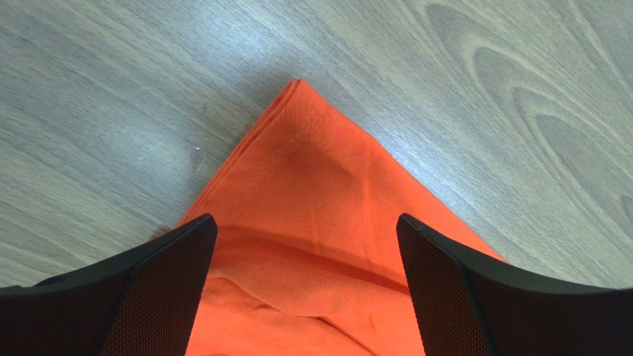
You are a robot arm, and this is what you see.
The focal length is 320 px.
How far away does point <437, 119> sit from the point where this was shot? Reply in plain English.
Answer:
The picture puts point <437, 119> at a depth of 17.8 cm.
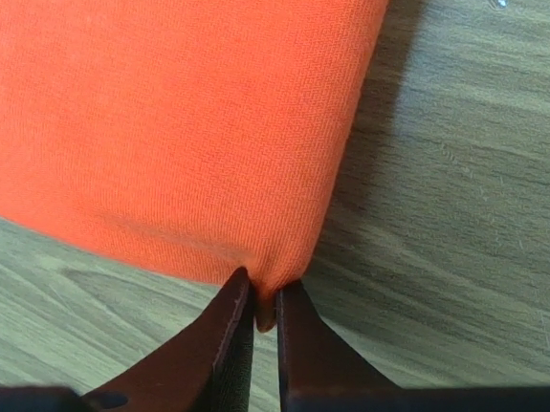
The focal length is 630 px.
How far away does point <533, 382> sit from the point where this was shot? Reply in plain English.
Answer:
The picture puts point <533, 382> at a depth of 13.5 cm.
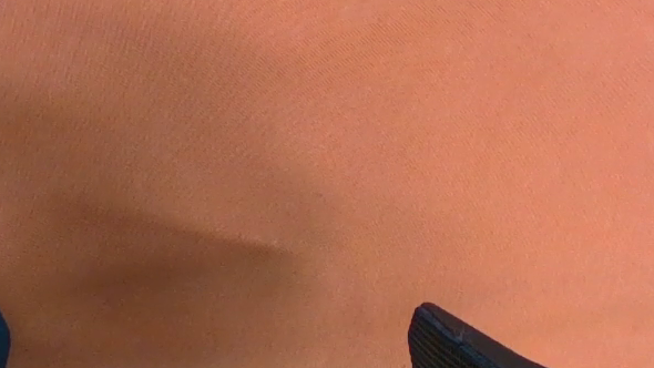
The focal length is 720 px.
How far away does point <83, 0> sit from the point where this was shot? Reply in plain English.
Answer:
The picture puts point <83, 0> at a depth of 14.6 cm.
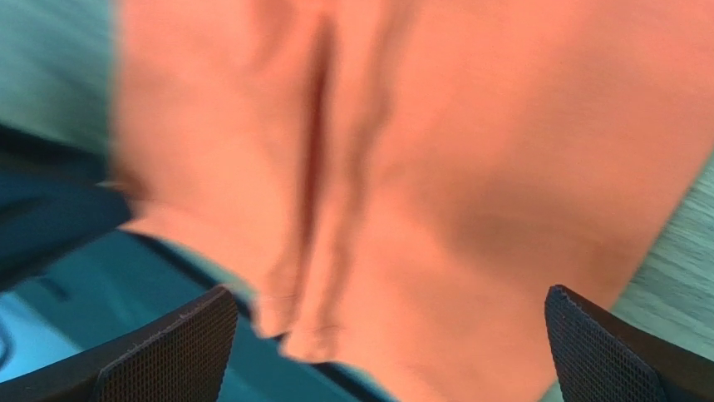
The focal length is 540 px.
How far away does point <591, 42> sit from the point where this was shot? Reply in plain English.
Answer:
The picture puts point <591, 42> at a depth of 14.1 cm.
